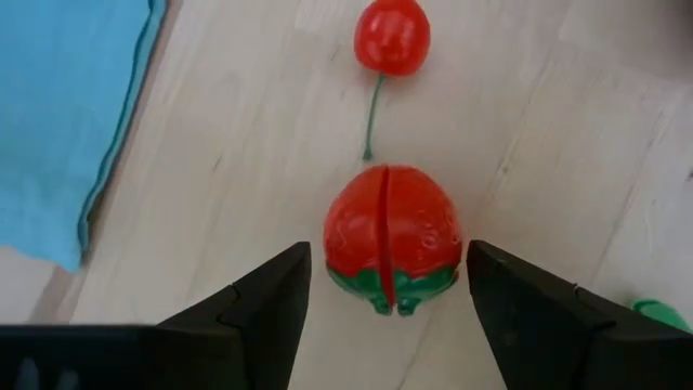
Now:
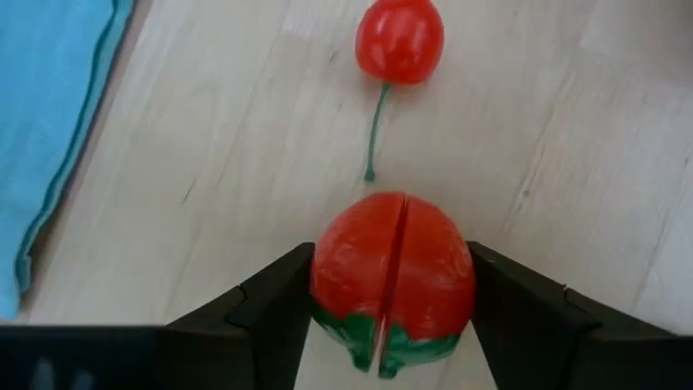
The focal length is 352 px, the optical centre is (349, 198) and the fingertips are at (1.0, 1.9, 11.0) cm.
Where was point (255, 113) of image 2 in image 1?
[269, 100]
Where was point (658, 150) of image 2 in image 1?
[625, 134]
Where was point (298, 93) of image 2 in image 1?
[307, 82]
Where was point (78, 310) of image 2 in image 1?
[126, 268]
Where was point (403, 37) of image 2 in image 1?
[394, 35]
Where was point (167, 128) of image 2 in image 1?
[196, 112]
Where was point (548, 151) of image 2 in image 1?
[525, 134]
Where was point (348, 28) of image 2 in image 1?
[349, 26]
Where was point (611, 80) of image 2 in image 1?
[586, 71]
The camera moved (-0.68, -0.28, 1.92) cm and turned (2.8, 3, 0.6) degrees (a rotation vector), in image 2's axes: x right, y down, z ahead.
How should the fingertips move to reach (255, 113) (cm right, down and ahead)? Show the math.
In image 1: (269, 100)
Lens distortion: small
With the camera's turn undone = (269, 100) rotated by (-2.8, -3, -0.6) degrees = (250, 118)
Disparity in x = 250 − 255 = -5 px, too small to triangulate
Depth by eye ≈ 11.8 cm
Right of the camera = (x − centre x) × depth ÷ focal length = (255 − 349) × 11.8 ÷ 352 = -3.2 cm
Down from the camera = (y − centre y) × depth ÷ focal length = (113 − 198) × 11.8 ÷ 352 = -2.8 cm
Offset = (right, down, depth) − fingertips = (-3.2, -2.8, 11.8) − (1.0, 1.9, 11.0) = (-4.2, -4.7, 0.8) cm
Between the fingers? no
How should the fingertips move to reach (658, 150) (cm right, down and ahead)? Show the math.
In image 1: (625, 134)
Lens distortion: small
With the camera's turn undone = (625, 134) rotated by (-2.8, -3, -0.6) degrees = (594, 151)
Disparity in x = 594 − 658 = -64 px
Pixels from centre = 594 − 349 = 245 px
Depth = (focal length × move right − pixels from centre × move ahead) ÷ disparity = (352 × (-0.68) − 245 × 1.92) ÷ (-64) = (-239.36 − 470.4) ÷ (-64) = -709.76 ÷ (-64) = 11.1 cm
Right of the camera ≈ 9.9 cm
Down from the camera ≈ -1.6 cm
Offset = (right, down, depth) − fingertips = (9.9, -1.6, 11.1) − (1.0, 1.9, 11.0) = (8.9, -3.5, 0.1) cm
Between the fingers? no
